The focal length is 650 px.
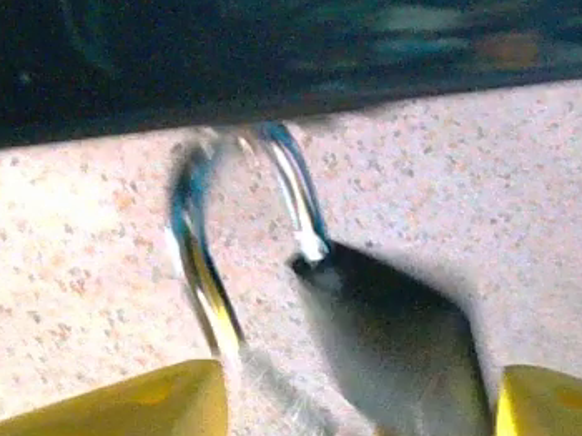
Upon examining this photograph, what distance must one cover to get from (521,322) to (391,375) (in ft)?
1.00

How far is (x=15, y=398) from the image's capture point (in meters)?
0.25

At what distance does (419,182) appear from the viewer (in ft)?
0.88

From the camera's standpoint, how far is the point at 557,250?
1.156ft

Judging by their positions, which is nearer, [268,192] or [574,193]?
[268,192]

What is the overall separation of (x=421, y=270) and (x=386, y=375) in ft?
0.67

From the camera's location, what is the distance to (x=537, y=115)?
27.3cm

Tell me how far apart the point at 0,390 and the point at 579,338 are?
0.36m

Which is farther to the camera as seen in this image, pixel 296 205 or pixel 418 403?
pixel 296 205

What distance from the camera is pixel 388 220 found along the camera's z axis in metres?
0.27

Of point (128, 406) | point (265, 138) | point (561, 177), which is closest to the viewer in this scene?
point (128, 406)

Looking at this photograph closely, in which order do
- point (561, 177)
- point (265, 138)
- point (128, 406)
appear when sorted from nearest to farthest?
point (128, 406)
point (265, 138)
point (561, 177)

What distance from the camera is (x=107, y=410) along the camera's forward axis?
78 millimetres

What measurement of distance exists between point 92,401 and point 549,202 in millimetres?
286

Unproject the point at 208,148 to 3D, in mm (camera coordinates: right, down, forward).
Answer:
(-26, -23, 213)

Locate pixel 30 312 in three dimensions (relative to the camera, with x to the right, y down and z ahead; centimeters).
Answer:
(-8.5, 3.0, 22.5)

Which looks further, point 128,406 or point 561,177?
point 561,177

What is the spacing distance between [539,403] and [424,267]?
0.23 metres

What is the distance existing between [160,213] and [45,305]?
1.91 inches

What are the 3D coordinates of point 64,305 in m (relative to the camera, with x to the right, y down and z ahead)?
(-0.076, 0.029, 0.229)

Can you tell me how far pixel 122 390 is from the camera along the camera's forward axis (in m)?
0.08

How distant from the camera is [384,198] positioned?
0.26m

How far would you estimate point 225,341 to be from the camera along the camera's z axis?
0.28 meters
